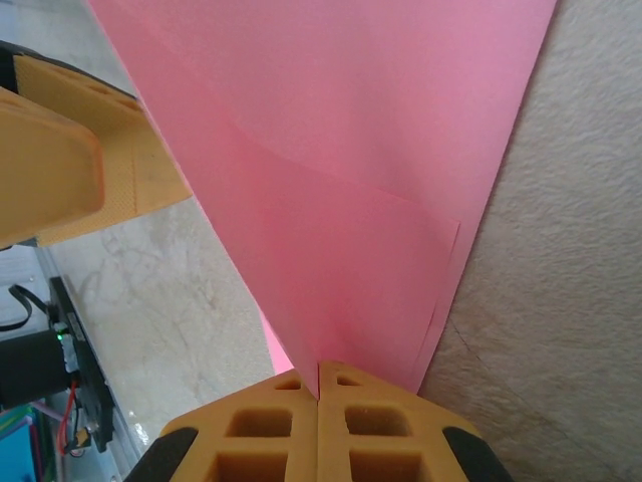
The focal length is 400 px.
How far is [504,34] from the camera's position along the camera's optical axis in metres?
0.07

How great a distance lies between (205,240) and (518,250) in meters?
0.12

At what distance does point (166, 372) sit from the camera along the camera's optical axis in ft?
0.71

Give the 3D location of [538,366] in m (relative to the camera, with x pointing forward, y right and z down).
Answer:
(0.070, 0.039, 0.023)

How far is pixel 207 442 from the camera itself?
6.0 centimetres

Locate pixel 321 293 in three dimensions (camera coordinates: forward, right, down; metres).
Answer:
(0.097, 0.001, 0.014)

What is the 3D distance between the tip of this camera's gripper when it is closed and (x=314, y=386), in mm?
16

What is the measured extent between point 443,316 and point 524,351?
0.02 metres

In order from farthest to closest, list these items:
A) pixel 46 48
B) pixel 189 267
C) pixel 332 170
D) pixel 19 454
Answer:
pixel 19 454
pixel 46 48
pixel 189 267
pixel 332 170

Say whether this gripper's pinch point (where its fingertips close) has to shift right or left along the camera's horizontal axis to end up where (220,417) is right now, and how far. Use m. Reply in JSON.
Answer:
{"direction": "left", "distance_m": 0.018}

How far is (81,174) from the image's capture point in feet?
0.24

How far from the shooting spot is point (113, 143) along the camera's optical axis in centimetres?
11.3

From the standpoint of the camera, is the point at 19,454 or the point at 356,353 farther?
the point at 19,454

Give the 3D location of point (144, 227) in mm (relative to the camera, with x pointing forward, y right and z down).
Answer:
(211, -93, -6)

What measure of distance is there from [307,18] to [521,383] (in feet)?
0.30

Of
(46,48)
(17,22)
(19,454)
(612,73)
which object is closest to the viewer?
(612,73)

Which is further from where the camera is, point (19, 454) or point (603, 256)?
point (19, 454)

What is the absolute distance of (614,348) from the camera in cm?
6.1

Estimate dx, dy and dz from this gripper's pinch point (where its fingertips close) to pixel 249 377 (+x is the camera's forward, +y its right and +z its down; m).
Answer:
(0.054, -0.027, 0.018)

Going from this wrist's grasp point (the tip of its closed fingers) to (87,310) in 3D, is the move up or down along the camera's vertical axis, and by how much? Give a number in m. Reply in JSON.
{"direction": "down", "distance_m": 0.031}

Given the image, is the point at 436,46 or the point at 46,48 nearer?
the point at 436,46

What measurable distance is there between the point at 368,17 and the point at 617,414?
8.6 cm

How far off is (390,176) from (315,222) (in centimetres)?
2.2

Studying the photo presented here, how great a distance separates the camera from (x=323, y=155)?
0.10 meters

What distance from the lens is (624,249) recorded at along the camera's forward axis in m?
0.06

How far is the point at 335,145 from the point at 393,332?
46 mm

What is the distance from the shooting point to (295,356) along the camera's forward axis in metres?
0.09
